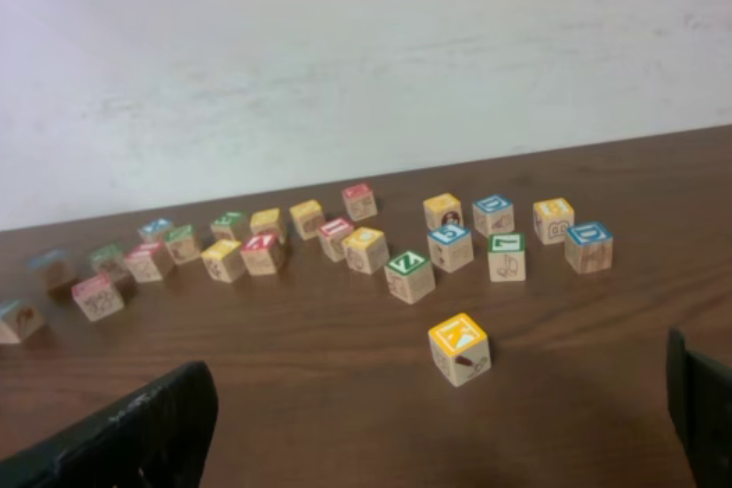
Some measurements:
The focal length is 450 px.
Gripper needs to go left or right to reach the green-edged block @ <408, 260>? Return JSON.

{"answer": "left"}

Gripper needs to go left or right to reach the yellow block @ <458, 334>? Return JSON.

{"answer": "right"}

How far does the hand have to reach forward to get level with the green-edged block @ <408, 260>? Report lengths in cm. Return JSON.

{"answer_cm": 26.8}

Along the direction of approach, how far does the yellow block @ <458, 334> lie ahead of the tips? Report lengths in cm. Return JSON.

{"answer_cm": 17.6}

